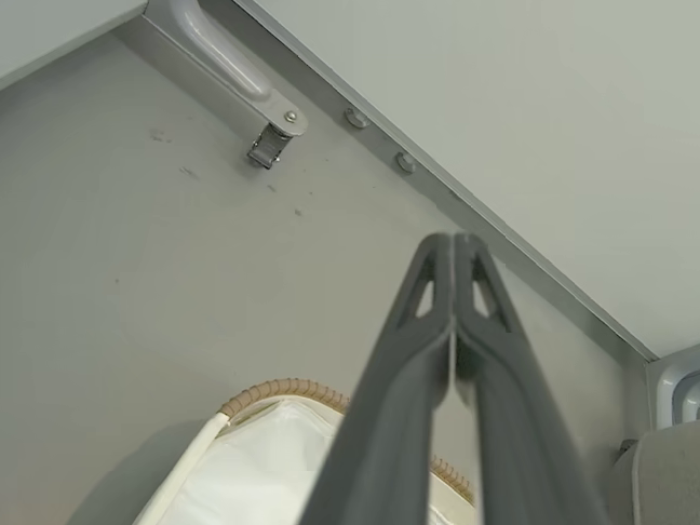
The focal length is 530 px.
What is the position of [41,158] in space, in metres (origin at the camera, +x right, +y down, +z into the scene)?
(-0.289, -0.101, 0.540)

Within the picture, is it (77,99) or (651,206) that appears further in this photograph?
(651,206)

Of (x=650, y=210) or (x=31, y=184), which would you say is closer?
(x=31, y=184)

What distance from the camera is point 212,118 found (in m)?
0.667

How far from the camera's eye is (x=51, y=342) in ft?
1.583

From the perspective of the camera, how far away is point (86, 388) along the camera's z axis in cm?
48.2

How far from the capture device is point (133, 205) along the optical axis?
1.871ft

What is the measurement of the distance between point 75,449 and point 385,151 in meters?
0.554

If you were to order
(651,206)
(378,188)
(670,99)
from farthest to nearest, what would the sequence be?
(378,188) > (651,206) > (670,99)

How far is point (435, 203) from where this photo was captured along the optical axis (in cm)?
83.4

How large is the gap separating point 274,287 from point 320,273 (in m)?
0.065

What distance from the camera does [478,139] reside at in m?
0.691

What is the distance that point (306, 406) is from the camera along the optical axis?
41.8 centimetres

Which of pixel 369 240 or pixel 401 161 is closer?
pixel 369 240

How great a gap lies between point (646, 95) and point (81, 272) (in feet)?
2.042

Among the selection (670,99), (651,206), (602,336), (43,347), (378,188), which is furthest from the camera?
(602,336)

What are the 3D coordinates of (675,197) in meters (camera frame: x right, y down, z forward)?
(0.433, -0.086, 0.638)

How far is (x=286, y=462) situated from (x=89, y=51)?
490 mm

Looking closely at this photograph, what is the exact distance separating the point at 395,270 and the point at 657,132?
0.380 metres

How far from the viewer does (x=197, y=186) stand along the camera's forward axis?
2.027 ft

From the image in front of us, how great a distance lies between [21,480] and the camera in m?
0.434

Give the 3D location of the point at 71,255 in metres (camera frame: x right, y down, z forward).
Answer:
(-0.248, -0.008, 0.520)

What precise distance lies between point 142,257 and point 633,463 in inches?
24.78
